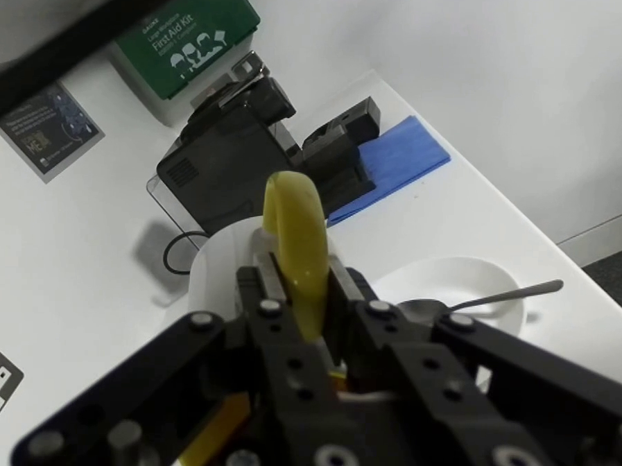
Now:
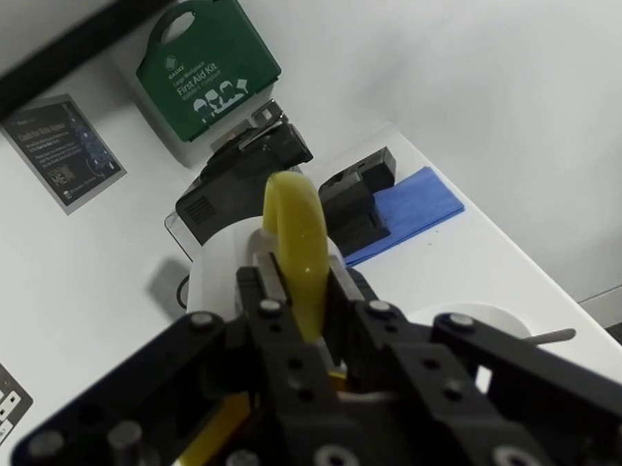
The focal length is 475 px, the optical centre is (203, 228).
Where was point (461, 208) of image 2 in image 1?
[447, 158]
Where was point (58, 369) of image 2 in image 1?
[47, 342]
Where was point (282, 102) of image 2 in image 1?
[262, 53]
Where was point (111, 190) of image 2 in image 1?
[89, 154]
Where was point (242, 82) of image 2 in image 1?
[220, 33]
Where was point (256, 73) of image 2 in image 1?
[234, 23]
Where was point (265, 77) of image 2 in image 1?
[243, 27]
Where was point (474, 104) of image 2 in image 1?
[458, 47]
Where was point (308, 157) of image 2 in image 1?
[291, 111]
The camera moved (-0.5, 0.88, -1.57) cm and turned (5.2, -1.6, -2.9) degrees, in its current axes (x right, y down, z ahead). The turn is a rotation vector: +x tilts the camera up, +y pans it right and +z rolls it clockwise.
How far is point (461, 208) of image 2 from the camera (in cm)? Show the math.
Match in image 1: (447, 158)
Lens distortion: small
Corrected for the turn = (447, 158) rotated by (-5.2, 1.6, 2.9) degrees = (464, 214)
Disparity in y = 214 - 208 = 6 px, too small to triangulate
Depth by eye ≈ 68.0 cm
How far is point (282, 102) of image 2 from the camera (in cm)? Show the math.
Match in image 1: (262, 53)
Lens distortion: small
Corrected for the turn = (262, 53) rotated by (-5.2, 1.6, 2.9) degrees = (281, 103)
Disparity in x = 281 - 282 = -1 px, too small to triangulate
Depth by eye ≈ 137.1 cm
